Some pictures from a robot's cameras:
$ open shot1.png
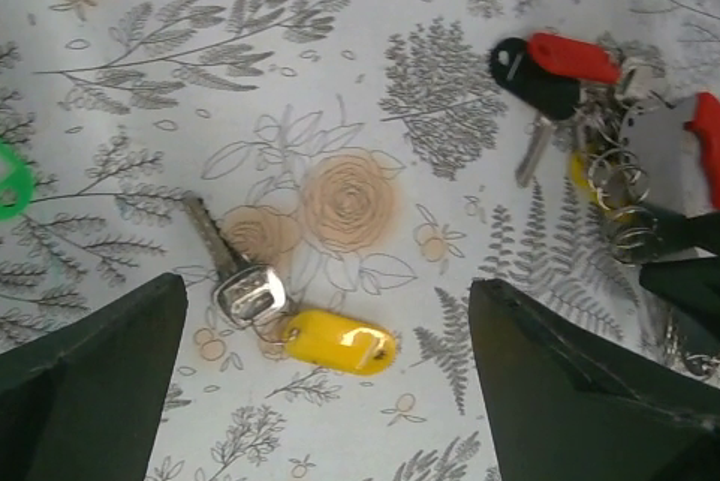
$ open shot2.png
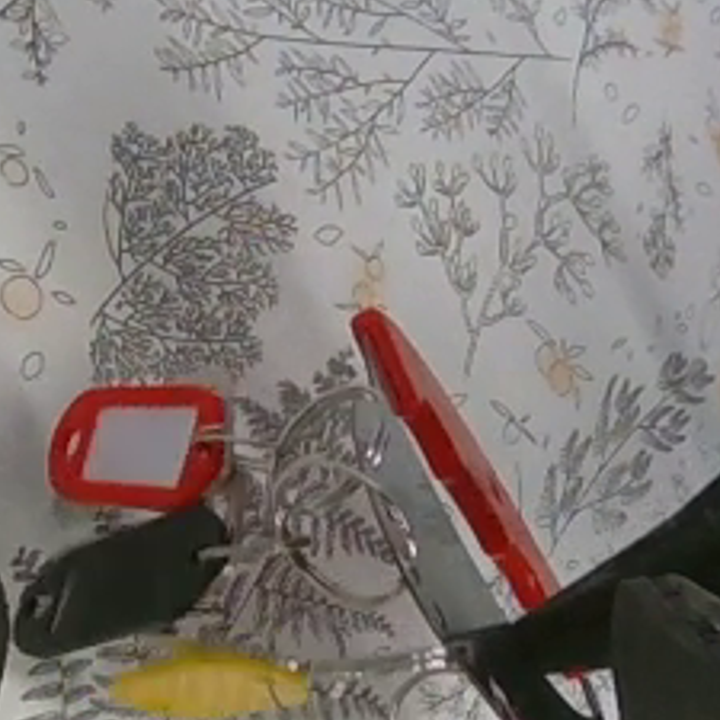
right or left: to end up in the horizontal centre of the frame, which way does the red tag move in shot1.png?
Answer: left
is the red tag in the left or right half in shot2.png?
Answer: left
